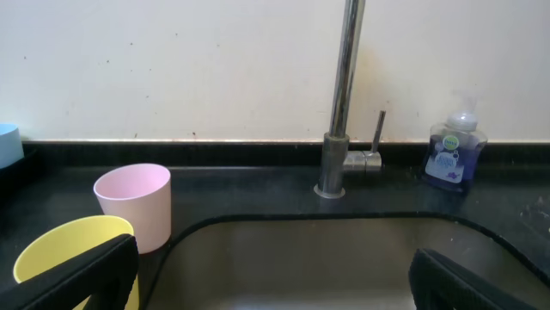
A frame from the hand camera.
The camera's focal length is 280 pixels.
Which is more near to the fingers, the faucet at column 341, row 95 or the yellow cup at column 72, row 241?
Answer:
yellow cup
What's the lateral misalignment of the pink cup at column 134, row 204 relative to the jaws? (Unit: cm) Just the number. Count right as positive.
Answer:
-13.7
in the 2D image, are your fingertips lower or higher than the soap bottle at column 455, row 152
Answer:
lower
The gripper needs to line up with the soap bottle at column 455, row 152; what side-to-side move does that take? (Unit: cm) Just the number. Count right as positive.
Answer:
+23.2
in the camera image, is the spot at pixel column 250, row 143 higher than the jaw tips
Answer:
yes
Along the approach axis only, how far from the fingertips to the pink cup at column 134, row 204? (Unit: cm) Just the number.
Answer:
11.5
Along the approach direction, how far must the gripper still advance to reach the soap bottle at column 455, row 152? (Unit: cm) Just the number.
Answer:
27.3
